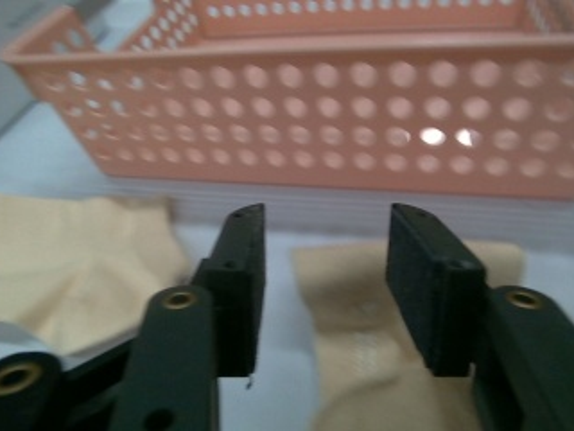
How far is it from the crumpled sock @ (361,331) over to the spot at pixel (119,261)? Roughly is fine. Don't use digits. Thirteen centimetres.
What depth would a depth sensor at the camera report for the crumpled sock @ (361,331)? Roughly is fine. Don't use digits. Fifteen centimetres.
distance the folded sock @ (34,261) and the spot at pixel (214,383)
Roughly is fine. Don't use digits. Twenty centimetres.
Is the folded sock @ (34,261) out past 50 centimetres from the camera? Return a boolean. False
What distance is the spot at pixel (503,99) from the camera at? Roughly is fine. Don't use digits. Fifteen centimetres.
What's the camera's distance to the spot at pixel (214,383)? Roughly is fine. Don't use digits. Five centimetres.
